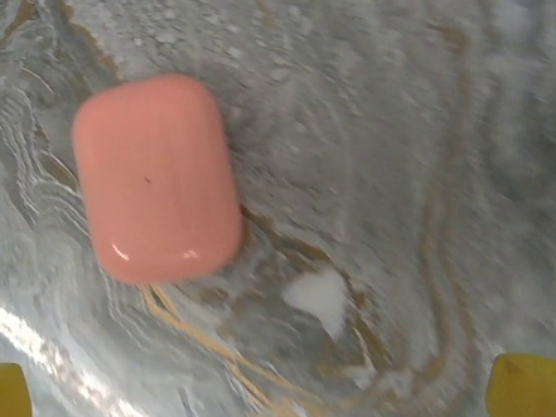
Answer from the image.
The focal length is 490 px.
Tell me the distance from the camera to the rounded pink plastic case at [156, 177]. Answer in m.
Answer: The camera sees the rounded pink plastic case at [156, 177] at a depth of 0.135 meters.
I need the actual distance from the rounded pink plastic case at [156, 177] to the spot at [105, 3], not the on-screen one. Answer in m.
Answer: Measured point to point, the rounded pink plastic case at [156, 177] and the spot at [105, 3] are 0.064 meters apart.
If I'm looking through this camera, how far away is the spot at [83, 11] in m?
Answer: The photo places the spot at [83, 11] at a depth of 0.154 meters.
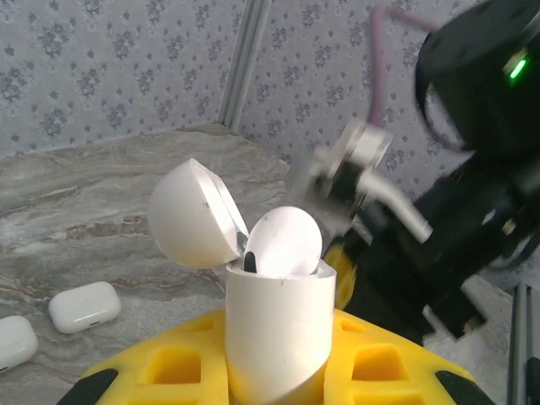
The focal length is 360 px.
Tell me the distance from the camera to the open white charging case at [279, 321]. Answer in m.
Answer: The camera sees the open white charging case at [279, 321] at a depth of 0.061 meters.
I need the actual distance from the spot at [101, 108] to the open white charging case at [279, 321], not the on-screen one. Answer in m.
Answer: Measured point to point, the spot at [101, 108] and the open white charging case at [279, 321] are 0.665 meters apart.
If I'm looking through this camera, how far away is the spot at [137, 181] in m?
Answer: The photo places the spot at [137, 181] at a depth of 0.564 meters.
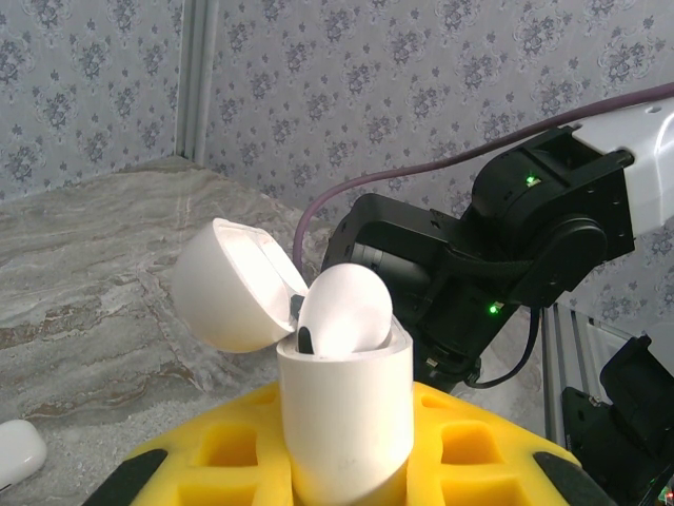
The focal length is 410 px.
Tell me the distance from the camera to the white charging case at [342, 411]. Answer in m.
Answer: The camera sees the white charging case at [342, 411] at a depth of 0.056 meters.
I need the actual distance from the spot at [51, 132] to the white charging case at [342, 411], not the on-screen one. Answer in m.
Answer: Measured point to point, the spot at [51, 132] and the white charging case at [342, 411] are 0.676 meters apart.
If I'm looking through this camera, how far away is the spot at [132, 84] in m?
Answer: The photo places the spot at [132, 84] at a depth of 0.662 meters.
